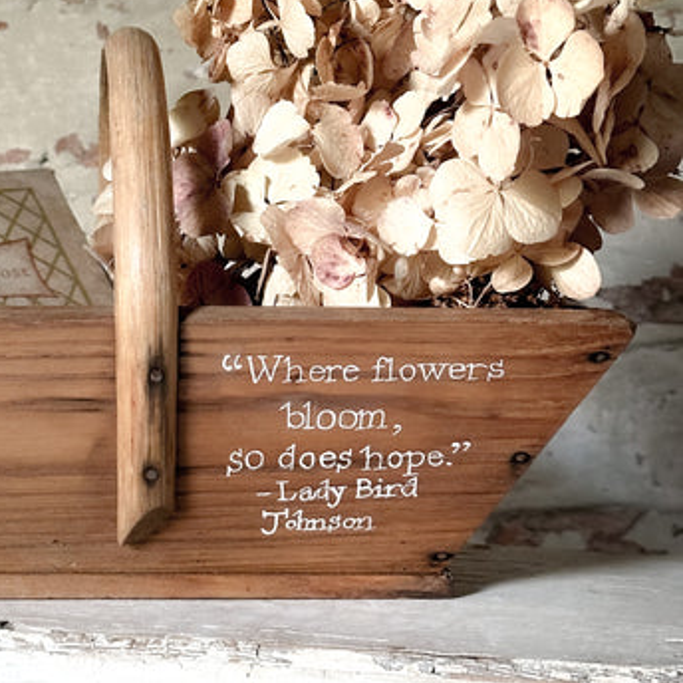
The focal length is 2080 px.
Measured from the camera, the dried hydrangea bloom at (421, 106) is 85.6 centimeters away.
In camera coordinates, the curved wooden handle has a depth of 83.3 centimeters.
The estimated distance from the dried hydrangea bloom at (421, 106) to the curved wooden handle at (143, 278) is 13.6 centimeters.
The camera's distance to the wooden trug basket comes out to 85.1 centimeters.
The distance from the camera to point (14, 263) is 93.7 centimeters.
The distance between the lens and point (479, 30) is 82.5 centimeters.
